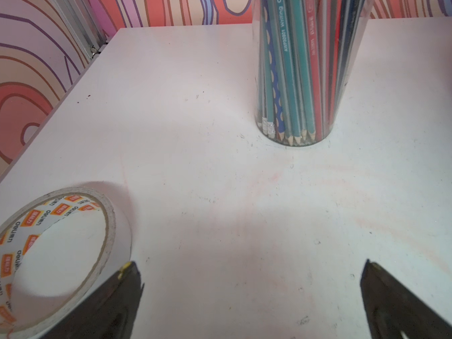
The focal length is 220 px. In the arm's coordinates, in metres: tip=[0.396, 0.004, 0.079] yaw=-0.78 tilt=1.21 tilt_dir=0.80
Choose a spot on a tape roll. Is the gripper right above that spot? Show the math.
Tape roll: pixel (7, 315)
Going straight down, the gripper lands at: (250, 306)
Offset right in the picture ≈ -0.152 m
Offset up in the picture ≈ -0.006 m
Picture right, in the arm's axes = (cos(yaw), sin(yaw)) = (cos(-0.78), sin(-0.78)) = (0.711, -0.703)
Picture up, in the arm's axes = (-sin(yaw), cos(yaw)) = (0.703, 0.711)
Move = offset right * picture right + offset up * picture up = -0.152 * (0.711, -0.703) + (-0.006) * (0.703, 0.711) = (-0.112, 0.103) m
Goal = tip + move = (0.396, 0.004) + (-0.112, 0.103) = (0.284, 0.107) m
Distance to move = sqrt((-0.112)^2 + 0.103^2) = 0.152 m
Lined up (within 0.02 m)? 0.152 >= 0.02, so no
